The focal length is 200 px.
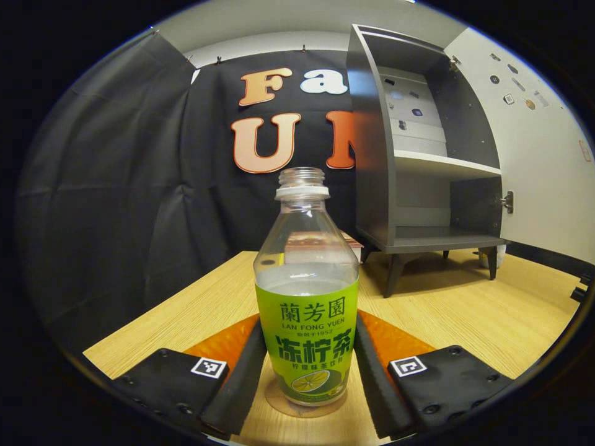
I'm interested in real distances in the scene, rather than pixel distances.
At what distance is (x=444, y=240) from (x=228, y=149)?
88.3 centimetres

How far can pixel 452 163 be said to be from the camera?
11.72 inches

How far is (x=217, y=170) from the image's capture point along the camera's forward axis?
81.3cm

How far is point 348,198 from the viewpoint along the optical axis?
0.737 meters

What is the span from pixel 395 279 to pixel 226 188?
0.750 meters

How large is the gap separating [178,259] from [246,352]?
0.825 metres

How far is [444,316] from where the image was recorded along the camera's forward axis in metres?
0.262

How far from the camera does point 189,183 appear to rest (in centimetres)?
78.4

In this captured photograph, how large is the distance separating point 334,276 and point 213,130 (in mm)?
981

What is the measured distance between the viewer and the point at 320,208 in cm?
11.6

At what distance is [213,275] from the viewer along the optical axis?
0.536 m

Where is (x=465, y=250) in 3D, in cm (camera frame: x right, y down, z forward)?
(73.0, 13.7, 62.4)

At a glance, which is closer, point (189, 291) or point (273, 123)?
point (189, 291)

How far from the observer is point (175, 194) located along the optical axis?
750 mm

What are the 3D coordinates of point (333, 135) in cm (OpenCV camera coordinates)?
(13.9, -40.4, 72.0)

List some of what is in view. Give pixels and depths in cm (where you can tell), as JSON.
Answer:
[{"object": "clear bottle", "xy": [306, 323]}, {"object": "round coaster", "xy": [304, 411]}, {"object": "grey cabinet", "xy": [372, 155], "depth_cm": 42.4}]

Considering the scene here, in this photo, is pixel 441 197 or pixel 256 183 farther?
pixel 256 183

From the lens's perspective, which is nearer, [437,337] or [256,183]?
[437,337]
